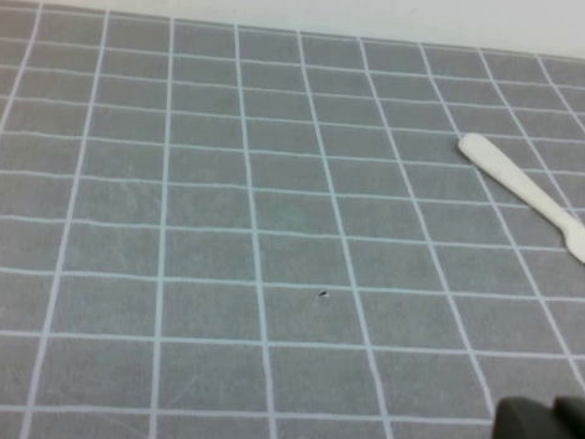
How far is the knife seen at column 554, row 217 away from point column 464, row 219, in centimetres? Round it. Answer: 6 centimetres
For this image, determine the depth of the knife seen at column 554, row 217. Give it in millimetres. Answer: 459 millimetres
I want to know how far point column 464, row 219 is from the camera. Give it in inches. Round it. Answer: 18 inches
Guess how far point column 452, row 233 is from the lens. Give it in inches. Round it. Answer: 17 inches
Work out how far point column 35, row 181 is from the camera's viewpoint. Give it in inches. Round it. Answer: 16 inches
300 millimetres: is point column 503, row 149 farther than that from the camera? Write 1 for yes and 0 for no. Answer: 1
